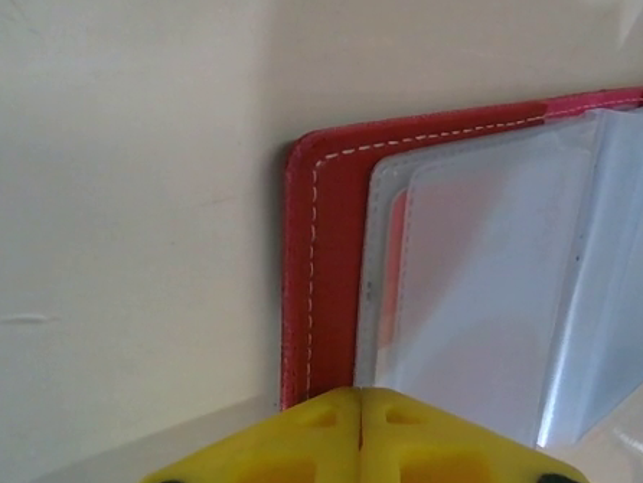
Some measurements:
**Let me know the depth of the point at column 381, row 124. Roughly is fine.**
3 inches.

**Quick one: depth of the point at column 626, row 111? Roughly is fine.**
5 inches.

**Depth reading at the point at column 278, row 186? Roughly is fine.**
3 inches.

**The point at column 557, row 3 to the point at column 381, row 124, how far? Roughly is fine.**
2 inches.

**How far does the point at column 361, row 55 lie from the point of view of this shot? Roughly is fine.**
3 inches.

